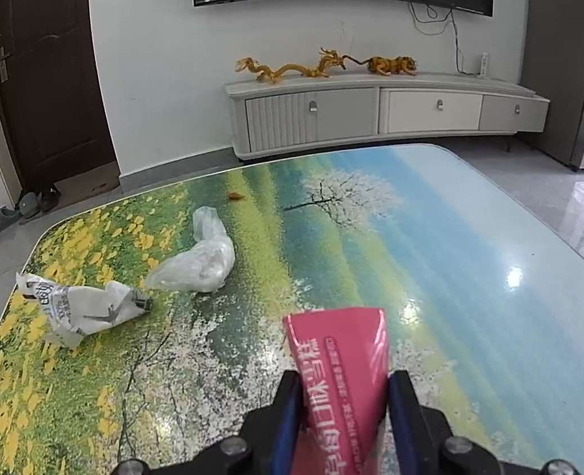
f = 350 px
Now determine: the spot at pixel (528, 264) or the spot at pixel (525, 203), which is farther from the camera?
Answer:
spot at pixel (525, 203)
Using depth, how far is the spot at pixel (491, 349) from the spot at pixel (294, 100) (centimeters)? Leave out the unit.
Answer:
133.3
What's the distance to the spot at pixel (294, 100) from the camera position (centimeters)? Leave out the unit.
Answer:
135.1
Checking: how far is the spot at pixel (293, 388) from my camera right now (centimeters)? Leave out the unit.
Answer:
9.7
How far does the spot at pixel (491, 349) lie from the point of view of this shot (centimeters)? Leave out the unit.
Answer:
18.5
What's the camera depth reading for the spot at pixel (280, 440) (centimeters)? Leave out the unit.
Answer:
7.5
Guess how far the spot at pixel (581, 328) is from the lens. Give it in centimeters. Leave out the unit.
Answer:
18.3
